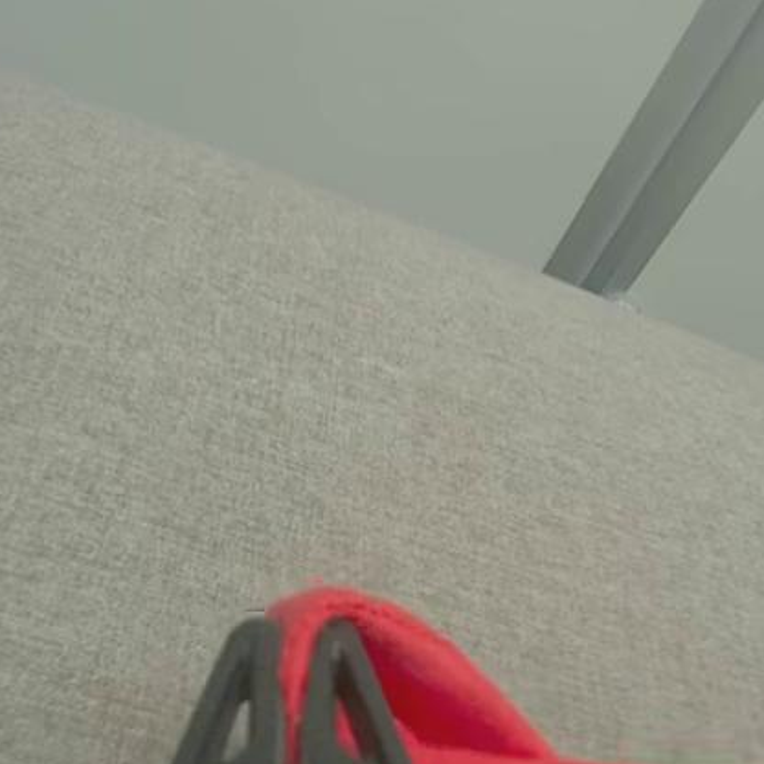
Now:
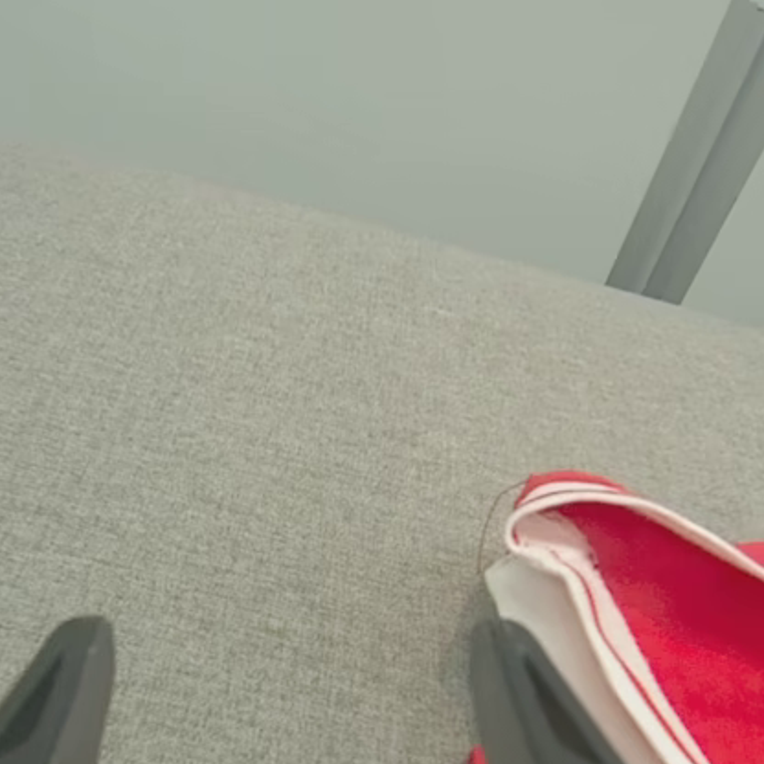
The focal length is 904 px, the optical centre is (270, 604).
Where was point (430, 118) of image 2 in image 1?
[374, 19]
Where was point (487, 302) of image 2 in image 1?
[447, 344]
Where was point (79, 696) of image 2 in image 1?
moved
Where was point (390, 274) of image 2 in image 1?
[314, 291]
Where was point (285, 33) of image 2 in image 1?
out of view
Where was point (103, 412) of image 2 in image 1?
out of view
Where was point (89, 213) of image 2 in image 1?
out of view
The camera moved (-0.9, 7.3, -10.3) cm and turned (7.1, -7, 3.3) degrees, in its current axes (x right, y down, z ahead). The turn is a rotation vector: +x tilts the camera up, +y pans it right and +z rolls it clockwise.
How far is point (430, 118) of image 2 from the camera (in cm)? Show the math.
Match in image 1: (374, 19)
Lens distortion: too large to triangulate
Depth ~ 63.7 cm
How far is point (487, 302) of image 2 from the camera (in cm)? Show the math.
Match in image 1: (447, 344)
Lens distortion: small
With the camera's turn undone = (447, 344) rotated by (-7.1, 7, -3.3) degrees = (546, 443)
Parallax in y = 443 - 302 = 141 px
Pixels from centre = 443 - 604 = -161 px
Depth = (focal length * move down - pixels from centre * move ahead) / parallax = (904 * 7.3 - (-161) * (-10.3)) / 141 = (6599.2 - 1658.3) / 141 = 4940.9 / 141 = 35.0 cm
